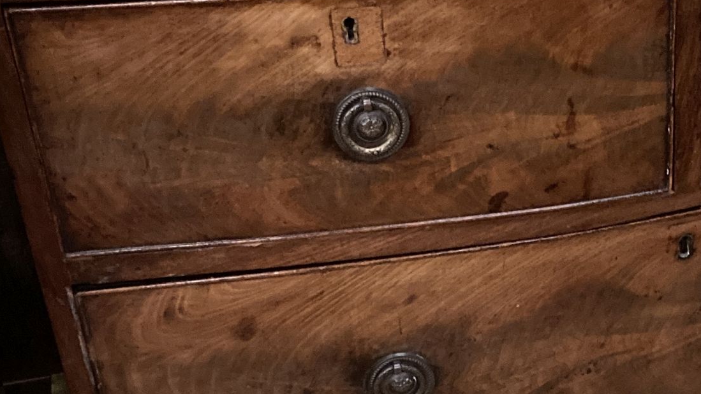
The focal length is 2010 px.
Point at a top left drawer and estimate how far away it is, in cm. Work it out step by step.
Location: (354, 92)
Endpoints: (33, 127), (666, 76)
Span in the image = sqrt((666 - 33)^2 + (127 - 76)^2) = 635 px
Physical span ≈ 45.2 cm
Distance from the camera = focal length * physical span / span in the image = 2010 * 45.2 / 635 = 143.1 cm
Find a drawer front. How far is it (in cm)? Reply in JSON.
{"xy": [578, 324], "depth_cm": 157.0}
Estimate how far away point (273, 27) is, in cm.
138.7
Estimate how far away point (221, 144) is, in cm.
142.1
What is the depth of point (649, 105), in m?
1.489
